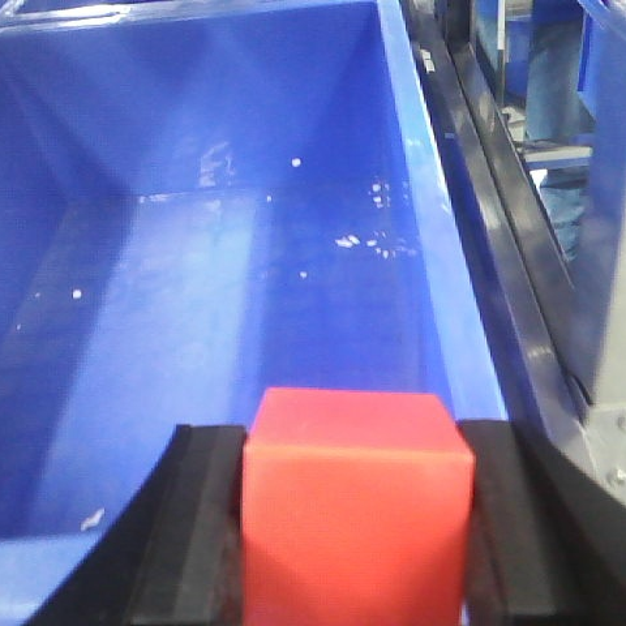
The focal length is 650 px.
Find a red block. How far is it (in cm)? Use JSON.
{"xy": [357, 502], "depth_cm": 9.6}
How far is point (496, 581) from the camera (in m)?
0.092
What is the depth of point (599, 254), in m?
0.330
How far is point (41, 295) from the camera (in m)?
0.535
